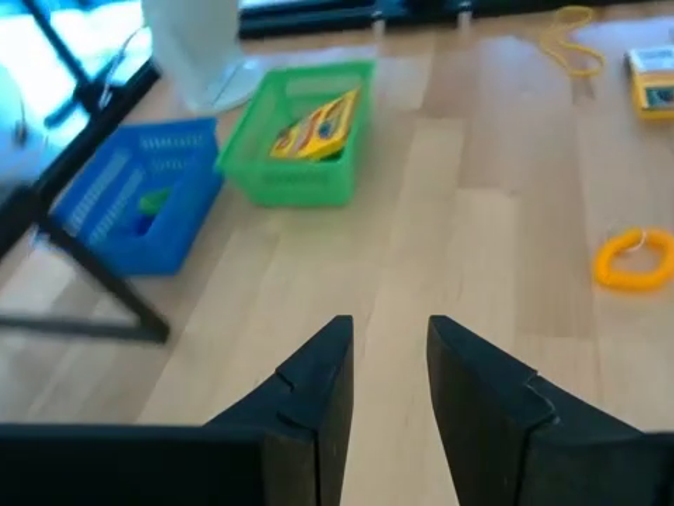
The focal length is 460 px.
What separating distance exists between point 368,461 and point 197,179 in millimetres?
273

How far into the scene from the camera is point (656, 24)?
0.47m

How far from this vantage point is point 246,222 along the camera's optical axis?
0.41m

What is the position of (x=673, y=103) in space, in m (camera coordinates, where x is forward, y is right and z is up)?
(0.370, 0.280, 0.125)

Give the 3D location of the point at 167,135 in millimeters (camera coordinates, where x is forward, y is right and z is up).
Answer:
(445, -164, 114)

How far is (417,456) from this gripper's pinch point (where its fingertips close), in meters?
0.17

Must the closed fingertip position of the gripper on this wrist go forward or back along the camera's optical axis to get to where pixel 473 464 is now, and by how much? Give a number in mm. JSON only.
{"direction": "back", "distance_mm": 33}

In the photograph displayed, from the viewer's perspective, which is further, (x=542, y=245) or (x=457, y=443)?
(x=542, y=245)

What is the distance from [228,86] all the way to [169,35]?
9.8 centimetres

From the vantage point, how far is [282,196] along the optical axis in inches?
15.48

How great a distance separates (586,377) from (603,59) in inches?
13.76

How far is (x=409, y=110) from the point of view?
465 millimetres

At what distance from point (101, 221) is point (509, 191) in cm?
36.1

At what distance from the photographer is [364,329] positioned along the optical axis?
31.0cm

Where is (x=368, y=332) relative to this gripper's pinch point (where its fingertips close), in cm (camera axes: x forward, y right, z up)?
(19.9, 0.9, -3.4)

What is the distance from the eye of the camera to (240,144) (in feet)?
1.33

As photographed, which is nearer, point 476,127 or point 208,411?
point 208,411

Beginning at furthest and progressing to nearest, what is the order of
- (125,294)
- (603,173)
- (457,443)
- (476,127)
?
(476,127) → (603,173) → (125,294) → (457,443)

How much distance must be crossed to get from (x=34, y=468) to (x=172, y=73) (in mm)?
553

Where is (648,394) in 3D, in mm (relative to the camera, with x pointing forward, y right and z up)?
(243, 171, -77)

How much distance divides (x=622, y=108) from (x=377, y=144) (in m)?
0.22

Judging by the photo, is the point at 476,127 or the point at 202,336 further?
the point at 476,127

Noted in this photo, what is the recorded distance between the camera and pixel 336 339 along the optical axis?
3.51 inches

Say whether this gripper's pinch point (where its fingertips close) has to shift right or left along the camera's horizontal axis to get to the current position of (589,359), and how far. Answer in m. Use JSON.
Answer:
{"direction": "right", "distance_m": 0.136}

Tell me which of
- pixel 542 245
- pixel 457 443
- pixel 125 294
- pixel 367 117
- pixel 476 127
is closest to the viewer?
pixel 457 443

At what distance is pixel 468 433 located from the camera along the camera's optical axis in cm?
7.8

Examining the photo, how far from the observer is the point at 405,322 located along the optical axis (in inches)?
12.07
